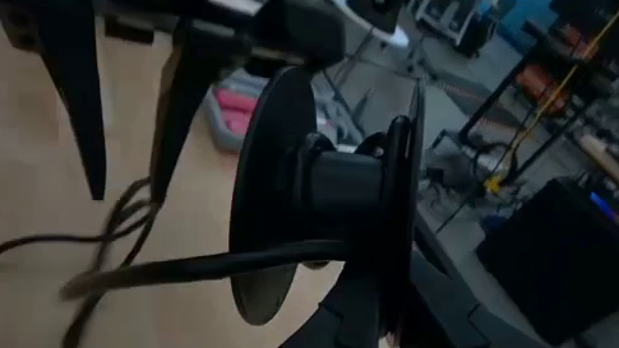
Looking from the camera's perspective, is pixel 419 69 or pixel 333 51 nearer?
pixel 333 51

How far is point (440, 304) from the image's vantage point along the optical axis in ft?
0.232

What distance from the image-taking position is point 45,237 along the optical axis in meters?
0.275

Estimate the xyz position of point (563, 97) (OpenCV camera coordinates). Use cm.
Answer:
(154.5, -46.8, 241.0)

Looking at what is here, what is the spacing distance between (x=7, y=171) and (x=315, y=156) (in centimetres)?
27.5

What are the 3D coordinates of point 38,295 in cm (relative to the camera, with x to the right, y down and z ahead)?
(-15.4, 7.0, 24.8)

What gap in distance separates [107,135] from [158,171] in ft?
0.677

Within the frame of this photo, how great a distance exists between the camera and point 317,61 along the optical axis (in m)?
0.213

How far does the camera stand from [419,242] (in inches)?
18.44

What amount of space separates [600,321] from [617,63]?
1.355 m

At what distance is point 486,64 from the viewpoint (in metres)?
4.277

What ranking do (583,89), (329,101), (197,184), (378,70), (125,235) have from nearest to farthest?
(125,235) → (197,184) → (329,101) → (583,89) → (378,70)

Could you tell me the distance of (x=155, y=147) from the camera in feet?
0.627

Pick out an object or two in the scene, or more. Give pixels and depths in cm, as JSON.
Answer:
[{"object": "black spool", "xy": [320, 189], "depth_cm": 10.7}]

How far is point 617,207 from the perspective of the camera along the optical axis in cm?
200.4

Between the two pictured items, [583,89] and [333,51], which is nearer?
[333,51]

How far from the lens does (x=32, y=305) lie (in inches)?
9.54

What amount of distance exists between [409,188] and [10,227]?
0.895ft
